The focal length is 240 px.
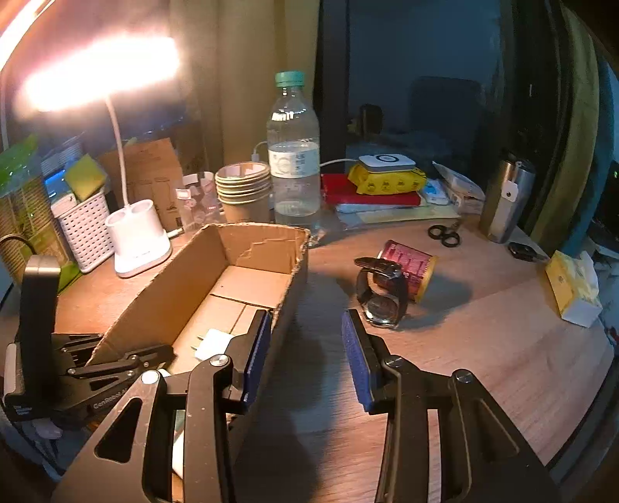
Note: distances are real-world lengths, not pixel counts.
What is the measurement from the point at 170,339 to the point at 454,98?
2.748 feet

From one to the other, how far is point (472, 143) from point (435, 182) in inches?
13.69

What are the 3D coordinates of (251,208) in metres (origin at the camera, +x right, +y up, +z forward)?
(-0.069, 0.056, 0.291)

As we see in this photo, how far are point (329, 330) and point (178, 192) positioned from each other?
0.250 metres

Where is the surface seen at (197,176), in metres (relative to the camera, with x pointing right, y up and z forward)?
(-0.164, 0.116, 0.321)

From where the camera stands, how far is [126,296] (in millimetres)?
255

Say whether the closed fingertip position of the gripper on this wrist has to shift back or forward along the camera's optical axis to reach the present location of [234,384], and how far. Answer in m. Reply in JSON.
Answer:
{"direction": "back", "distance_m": 0.060}

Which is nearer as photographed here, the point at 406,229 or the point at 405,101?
the point at 406,229

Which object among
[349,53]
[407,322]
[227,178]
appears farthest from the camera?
[349,53]

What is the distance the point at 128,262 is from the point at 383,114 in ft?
2.007

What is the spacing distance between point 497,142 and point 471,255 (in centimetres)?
59.2

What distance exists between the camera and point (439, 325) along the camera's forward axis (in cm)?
22.4

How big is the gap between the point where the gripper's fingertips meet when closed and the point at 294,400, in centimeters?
9.8

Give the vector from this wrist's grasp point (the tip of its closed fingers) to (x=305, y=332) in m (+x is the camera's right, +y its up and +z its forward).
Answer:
(-0.002, -0.043, 0.100)

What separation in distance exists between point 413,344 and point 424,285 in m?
0.060

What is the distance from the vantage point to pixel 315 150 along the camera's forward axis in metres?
0.261

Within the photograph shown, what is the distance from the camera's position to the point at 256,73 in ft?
1.077

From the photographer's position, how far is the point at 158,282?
198 millimetres

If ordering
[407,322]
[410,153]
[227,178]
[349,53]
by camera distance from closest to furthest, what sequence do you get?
[407,322] → [227,178] → [349,53] → [410,153]

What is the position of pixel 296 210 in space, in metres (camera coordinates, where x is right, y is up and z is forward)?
(-0.013, 0.055, 0.301)

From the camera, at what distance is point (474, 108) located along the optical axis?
20.15 inches

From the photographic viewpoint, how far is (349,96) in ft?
1.480

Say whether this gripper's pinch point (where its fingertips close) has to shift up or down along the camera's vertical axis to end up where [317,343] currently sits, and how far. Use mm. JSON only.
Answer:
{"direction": "down", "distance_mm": 51}

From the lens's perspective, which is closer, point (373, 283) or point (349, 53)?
point (373, 283)

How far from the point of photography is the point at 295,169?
262 mm

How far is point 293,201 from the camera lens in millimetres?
293

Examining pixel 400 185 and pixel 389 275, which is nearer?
pixel 389 275
